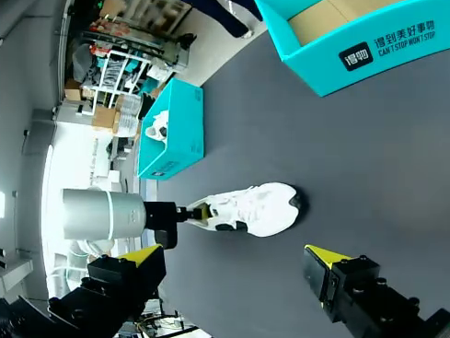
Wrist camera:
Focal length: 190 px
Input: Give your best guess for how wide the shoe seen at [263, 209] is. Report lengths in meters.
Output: 0.090 meters.
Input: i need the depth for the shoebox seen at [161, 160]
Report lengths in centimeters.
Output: 63.2 centimeters.
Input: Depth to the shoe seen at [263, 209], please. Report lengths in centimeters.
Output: 37.3 centimeters.
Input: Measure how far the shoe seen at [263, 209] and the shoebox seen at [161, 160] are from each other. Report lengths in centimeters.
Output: 42.1 centimeters.
